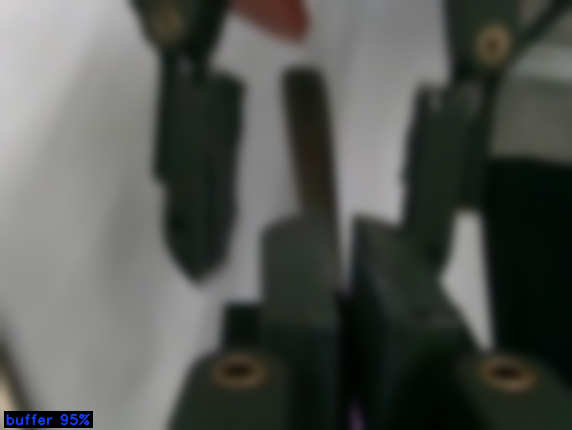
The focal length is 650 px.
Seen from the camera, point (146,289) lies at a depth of 18.6 cm.
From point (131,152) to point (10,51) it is 7.1 cm.
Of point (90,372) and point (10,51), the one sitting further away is point (10,51).
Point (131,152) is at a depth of 21.7 cm.
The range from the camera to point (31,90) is 23.1 cm.
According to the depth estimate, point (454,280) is 19.4 cm from the camera.
